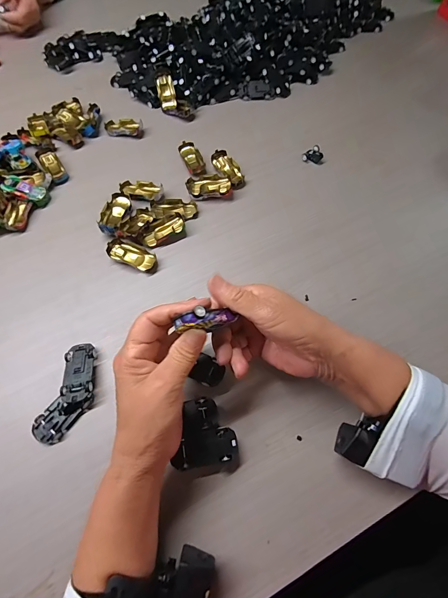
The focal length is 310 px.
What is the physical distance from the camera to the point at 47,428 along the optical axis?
1.048 feet

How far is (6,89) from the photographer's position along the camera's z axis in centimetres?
59.1

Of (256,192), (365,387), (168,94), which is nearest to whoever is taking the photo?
(365,387)

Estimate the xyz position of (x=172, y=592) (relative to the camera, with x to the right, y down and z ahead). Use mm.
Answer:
(-39, 224, 236)

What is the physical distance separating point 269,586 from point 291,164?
1.691ft

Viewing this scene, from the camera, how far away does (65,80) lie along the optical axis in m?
0.597

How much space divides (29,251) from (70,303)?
0.109 meters

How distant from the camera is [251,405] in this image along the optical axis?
13.06 inches

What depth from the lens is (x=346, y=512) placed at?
28.6 cm

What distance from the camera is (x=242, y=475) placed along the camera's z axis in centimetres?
30.3

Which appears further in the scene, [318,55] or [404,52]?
[404,52]

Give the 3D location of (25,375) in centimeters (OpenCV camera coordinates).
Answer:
(-22.1, 8.6, 34.8)

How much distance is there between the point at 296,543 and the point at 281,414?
0.110 meters

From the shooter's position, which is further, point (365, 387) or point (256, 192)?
point (256, 192)

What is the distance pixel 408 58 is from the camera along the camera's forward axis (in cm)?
64.7

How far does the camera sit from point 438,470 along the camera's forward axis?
0.263 metres

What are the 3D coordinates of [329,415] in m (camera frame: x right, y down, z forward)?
(0.108, 0.119, 0.314)

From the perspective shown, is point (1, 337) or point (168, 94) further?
point (168, 94)

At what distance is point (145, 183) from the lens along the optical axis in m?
0.464

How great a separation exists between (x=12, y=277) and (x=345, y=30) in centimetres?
79.6

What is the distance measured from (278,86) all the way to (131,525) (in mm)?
662

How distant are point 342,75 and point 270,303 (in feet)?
1.927

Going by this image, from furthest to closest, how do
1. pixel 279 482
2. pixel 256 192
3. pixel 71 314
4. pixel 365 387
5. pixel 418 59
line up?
pixel 418 59
pixel 256 192
pixel 71 314
pixel 279 482
pixel 365 387
